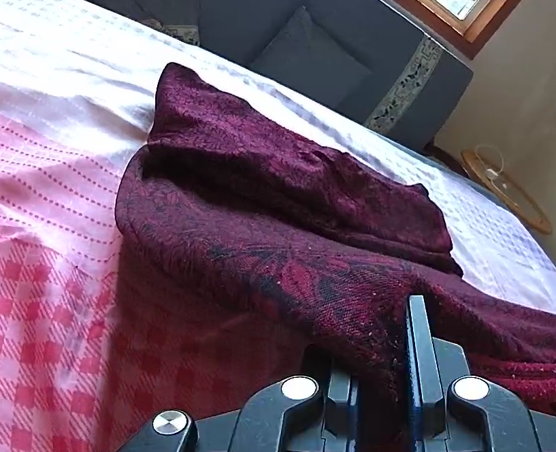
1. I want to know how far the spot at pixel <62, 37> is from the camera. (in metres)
About 0.479 metres
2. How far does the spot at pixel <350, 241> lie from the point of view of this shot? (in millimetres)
About 448 millimetres
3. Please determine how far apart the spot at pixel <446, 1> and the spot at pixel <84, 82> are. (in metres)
About 1.869 metres
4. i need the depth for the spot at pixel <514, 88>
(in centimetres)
About 182.9 centimetres
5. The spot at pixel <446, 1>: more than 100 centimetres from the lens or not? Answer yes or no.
Yes
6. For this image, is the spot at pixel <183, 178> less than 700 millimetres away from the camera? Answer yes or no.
Yes
